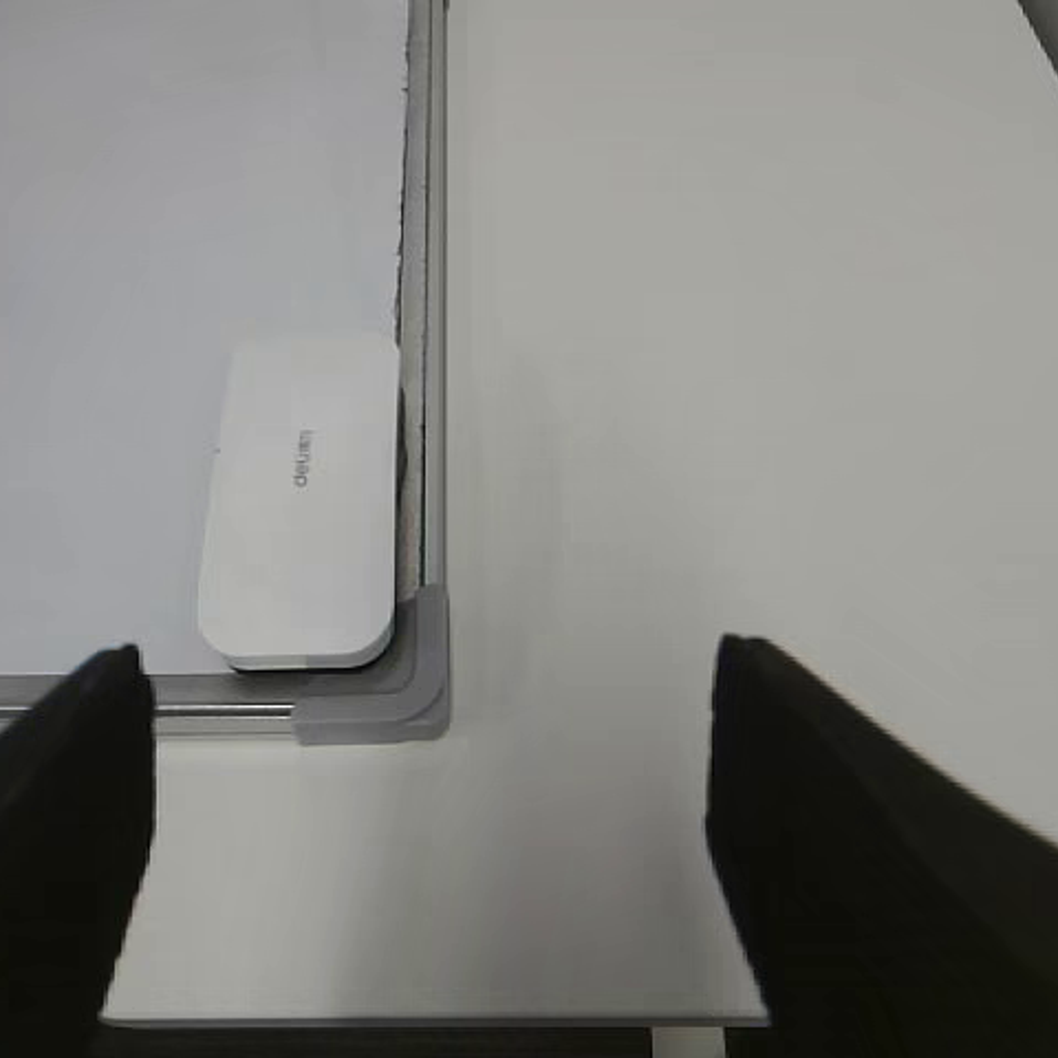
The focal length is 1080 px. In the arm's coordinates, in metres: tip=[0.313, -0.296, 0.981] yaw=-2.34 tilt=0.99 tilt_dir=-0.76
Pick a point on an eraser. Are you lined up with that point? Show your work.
Eraser: at (300, 519)
Where the gripper would land, going straight down: (429, 983)
Offset right in the image ≈ -0.040 m
Offset up in the image ≈ 0.136 m
Image right, in the arm's axes = (cos(yaw), sin(yaw)) = (cos(-2.34), sin(-2.34)) = (-0.696, -0.718)
Image up, in the arm's axes = (-sin(yaw), cos(yaw)) = (0.718, -0.696)
Move = offset right * image right + offset up * image up = -0.040 * (-0.696, -0.718) + 0.136 * (0.718, -0.696) = (0.125, -0.066) m
Target = tip + move = (0.313, -0.296) + (0.125, -0.066) = (0.438, -0.362) m
Length of the move = sqrt(0.125^2 + (-0.066)^2) = 0.141 m
Lined up (within 0.02 m)? 0.141 >= 0.02, so no
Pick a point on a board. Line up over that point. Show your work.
Board: at (56, 483)
Where the gripper would land, going straight down: (429, 983)
Offset right in the image ≈ -0.130 m
Offset up in the image ≈ 0.166 m
Image right, in the arm's axes = (cos(yaw), sin(yaw)) = (cos(-2.34), sin(-2.34)) = (-0.696, -0.718)
Image up, in the arm's axes = (-sin(yaw), cos(yaw)) = (0.718, -0.696)
Move = offset right * image right + offset up * image up = -0.130 * (-0.696, -0.718) + 0.166 * (0.718, -0.696) = (0.210, -0.022) m
Target = tip + move = (0.313, -0.296) + (0.210, -0.022) = (0.523, -0.318) m
Length of the move = sqrt(0.210^2 + (-0.022)^2) = 0.211 m
Lined up already (within 0.02 m)? 0.211 >= 0.02, so no
